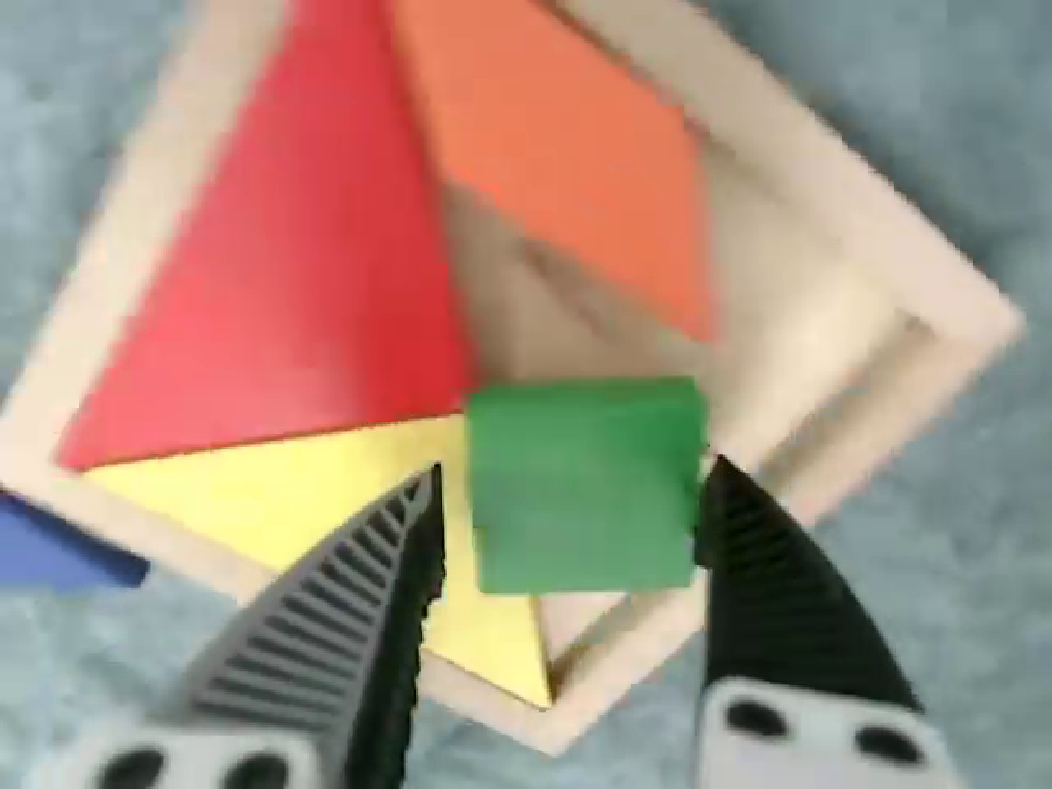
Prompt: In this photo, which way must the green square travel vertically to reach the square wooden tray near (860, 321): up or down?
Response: Up.

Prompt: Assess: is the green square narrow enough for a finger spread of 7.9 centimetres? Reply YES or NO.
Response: YES.

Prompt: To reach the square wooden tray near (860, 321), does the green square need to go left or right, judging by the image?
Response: Right.

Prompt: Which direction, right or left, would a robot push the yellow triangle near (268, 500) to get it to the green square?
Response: Right.

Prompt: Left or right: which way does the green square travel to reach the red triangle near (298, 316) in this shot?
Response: Left.

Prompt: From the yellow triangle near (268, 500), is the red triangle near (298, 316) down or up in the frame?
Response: Up.

